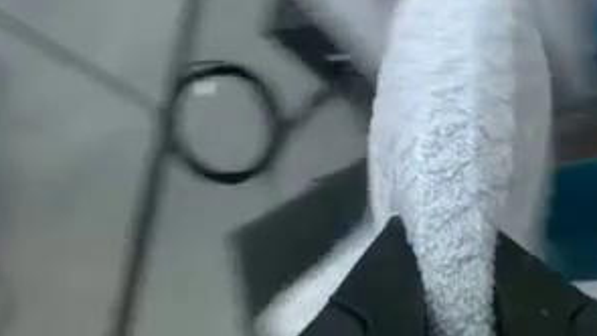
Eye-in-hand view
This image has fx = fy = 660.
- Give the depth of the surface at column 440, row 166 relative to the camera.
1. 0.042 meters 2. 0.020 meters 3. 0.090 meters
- 3.
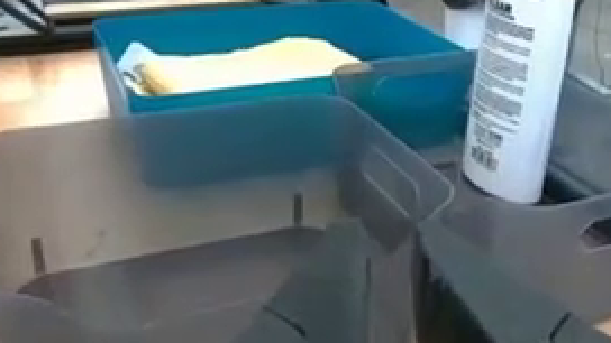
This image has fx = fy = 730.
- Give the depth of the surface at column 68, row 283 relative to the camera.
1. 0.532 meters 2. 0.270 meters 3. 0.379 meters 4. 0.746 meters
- 3.
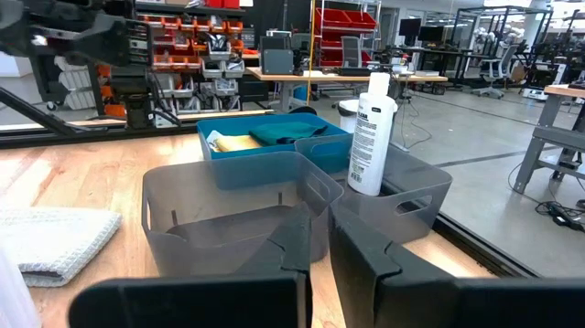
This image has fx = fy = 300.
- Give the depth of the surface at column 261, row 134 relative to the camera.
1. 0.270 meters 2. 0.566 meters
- 2.
